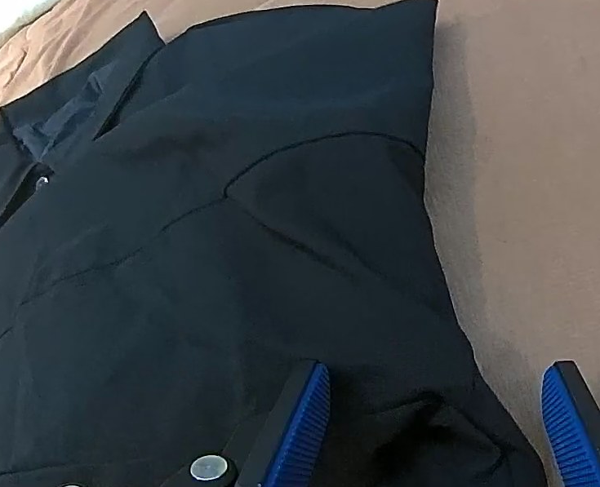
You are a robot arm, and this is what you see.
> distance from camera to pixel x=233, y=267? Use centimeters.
Approximately 18.6 centimeters.
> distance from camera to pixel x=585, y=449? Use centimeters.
Approximately 7.9 centimeters.
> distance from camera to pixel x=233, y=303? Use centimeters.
Approximately 17.9 centimeters.
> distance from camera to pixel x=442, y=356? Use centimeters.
Approximately 14.6 centimeters.
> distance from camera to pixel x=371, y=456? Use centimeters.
Approximately 13.7 centimeters.
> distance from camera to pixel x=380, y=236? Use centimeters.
Approximately 17.8 centimeters.
